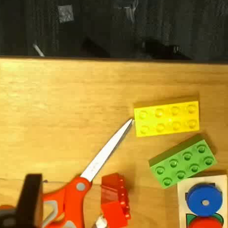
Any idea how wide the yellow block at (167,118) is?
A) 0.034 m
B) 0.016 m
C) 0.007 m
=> A
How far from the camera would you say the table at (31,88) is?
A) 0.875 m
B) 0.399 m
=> B
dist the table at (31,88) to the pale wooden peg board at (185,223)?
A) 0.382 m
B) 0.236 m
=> B
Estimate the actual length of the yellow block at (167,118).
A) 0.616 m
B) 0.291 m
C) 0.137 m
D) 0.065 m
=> D
